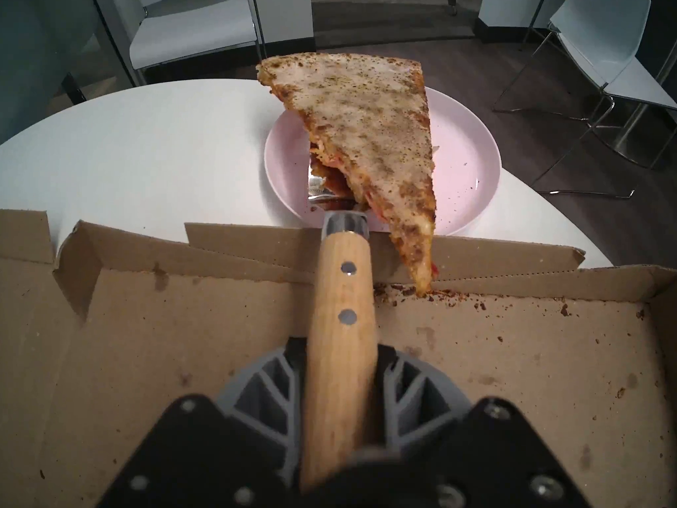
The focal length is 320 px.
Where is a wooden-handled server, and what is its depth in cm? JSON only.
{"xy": [338, 425], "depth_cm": 9.4}
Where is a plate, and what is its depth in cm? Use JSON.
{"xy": [468, 163], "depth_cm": 27.0}
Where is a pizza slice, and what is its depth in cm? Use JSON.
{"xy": [362, 106], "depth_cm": 22.0}
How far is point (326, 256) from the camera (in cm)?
14.7
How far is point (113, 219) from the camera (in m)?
0.247
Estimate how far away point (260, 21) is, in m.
1.410
